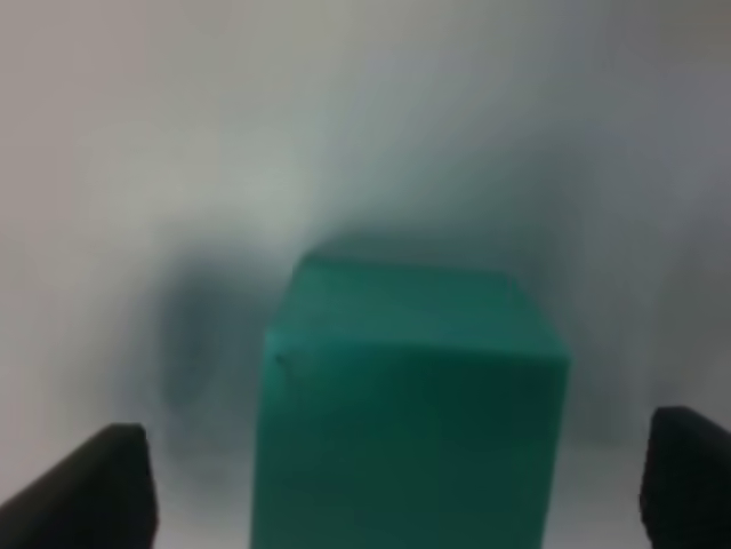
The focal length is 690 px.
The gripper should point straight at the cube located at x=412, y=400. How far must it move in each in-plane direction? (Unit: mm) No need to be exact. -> 3 mm right, then 19 mm up
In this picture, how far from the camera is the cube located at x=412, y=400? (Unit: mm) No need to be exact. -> 101 mm
